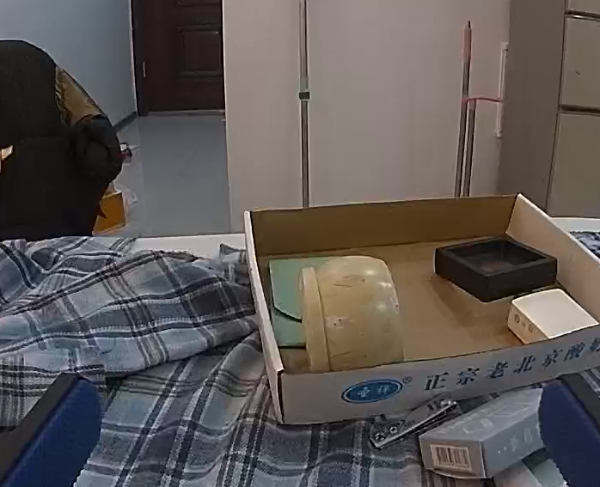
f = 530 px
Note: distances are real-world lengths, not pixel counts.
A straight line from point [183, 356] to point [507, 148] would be 1574 mm long.
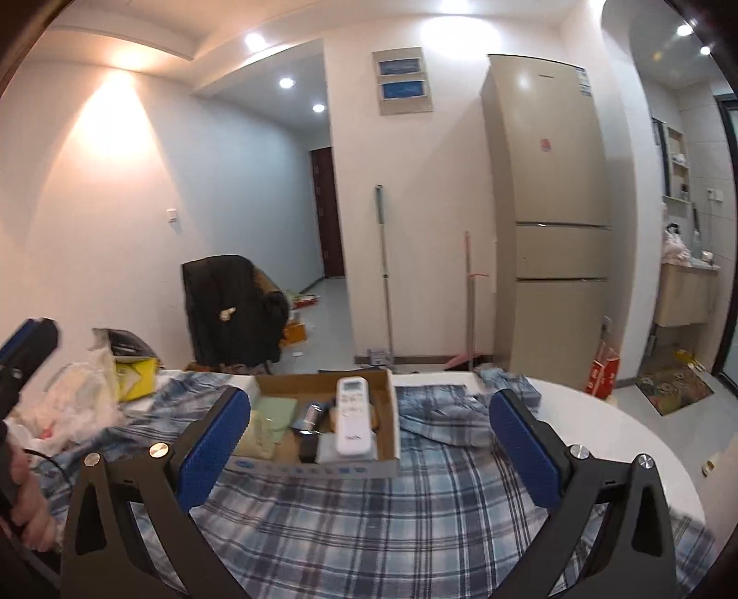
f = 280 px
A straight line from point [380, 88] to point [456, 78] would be 477 mm long.
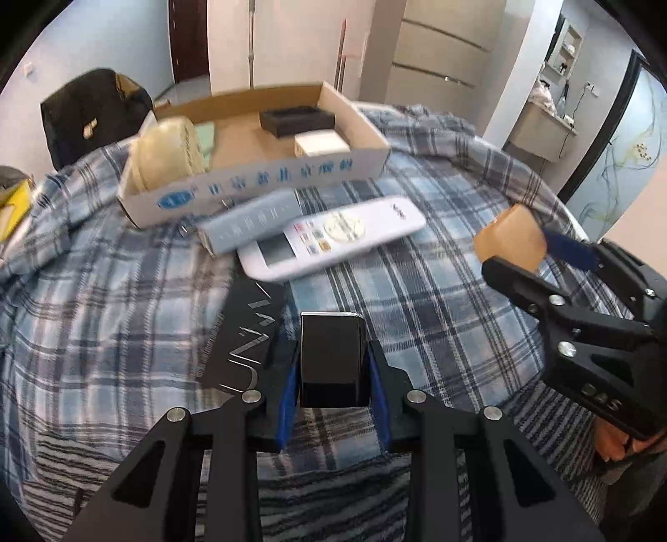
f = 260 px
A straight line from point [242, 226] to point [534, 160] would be 2822 mm long.
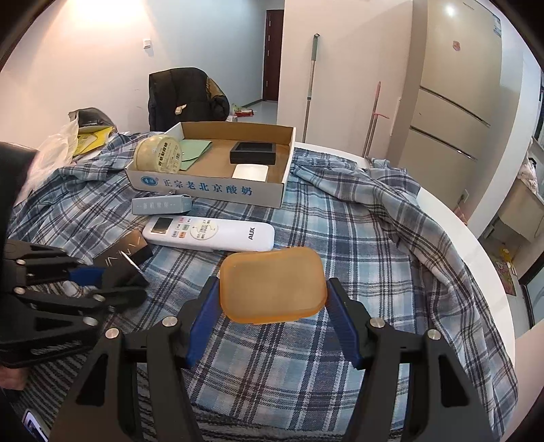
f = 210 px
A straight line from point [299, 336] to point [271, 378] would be 41 mm long.
